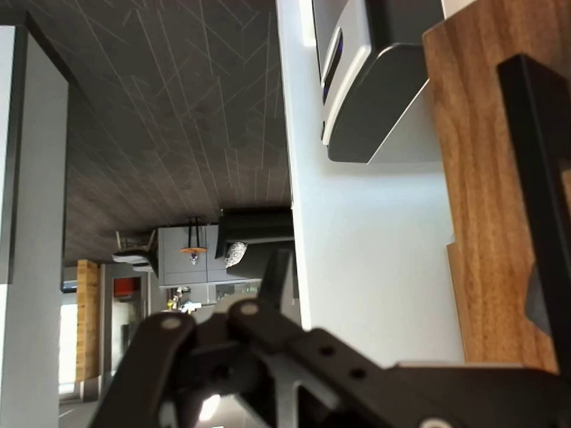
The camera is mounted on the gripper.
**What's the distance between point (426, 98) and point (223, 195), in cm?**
443.3 cm

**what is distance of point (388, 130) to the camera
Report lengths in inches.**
26.9 in

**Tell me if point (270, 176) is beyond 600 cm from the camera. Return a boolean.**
False

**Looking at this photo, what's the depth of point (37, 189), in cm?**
212.0 cm

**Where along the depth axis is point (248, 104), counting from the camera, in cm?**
308.0 cm

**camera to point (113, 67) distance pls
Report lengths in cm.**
259.2 cm

